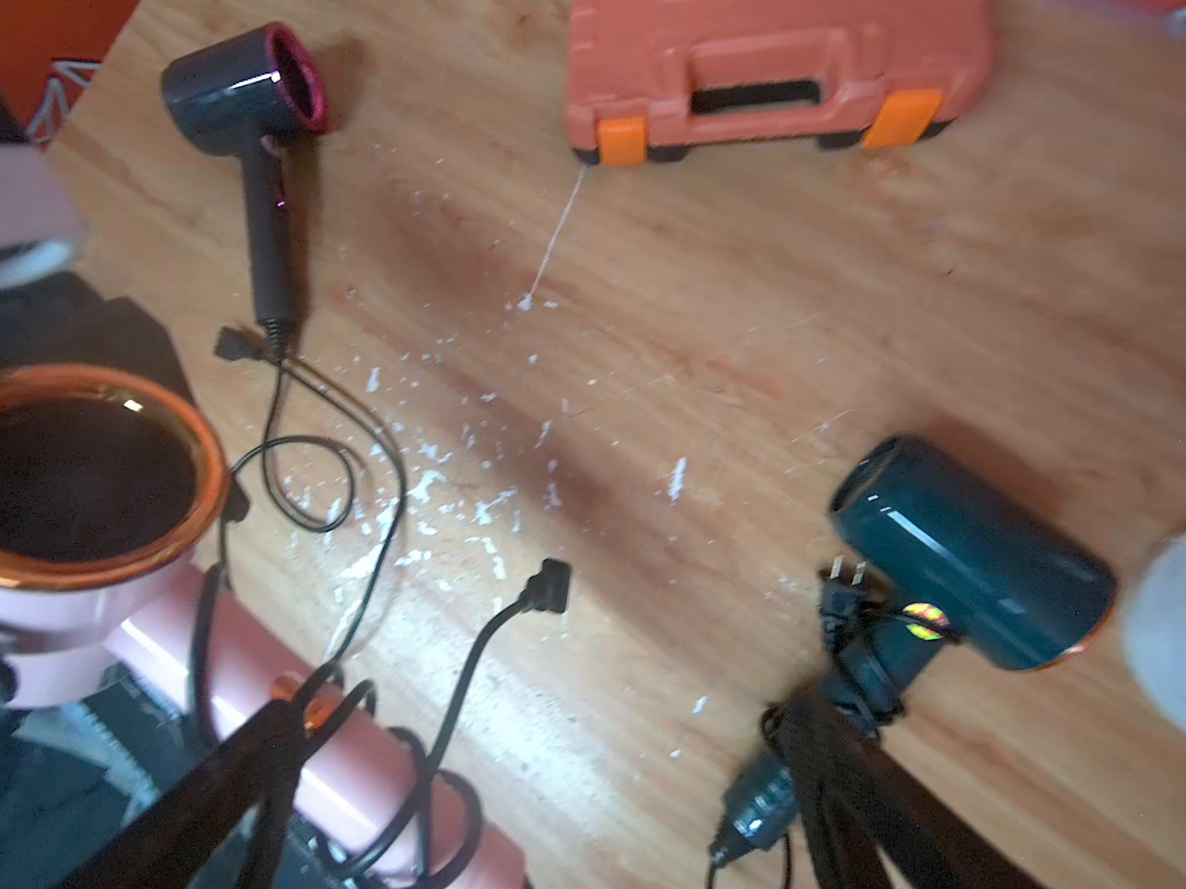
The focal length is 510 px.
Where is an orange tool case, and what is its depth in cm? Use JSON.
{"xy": [684, 69], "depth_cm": 34.7}
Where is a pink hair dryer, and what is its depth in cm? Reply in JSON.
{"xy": [57, 477], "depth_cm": 15.7}
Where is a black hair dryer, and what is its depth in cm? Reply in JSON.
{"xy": [242, 95], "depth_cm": 41.8}
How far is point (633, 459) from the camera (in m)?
0.37
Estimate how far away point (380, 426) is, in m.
0.41
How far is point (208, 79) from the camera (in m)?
0.42
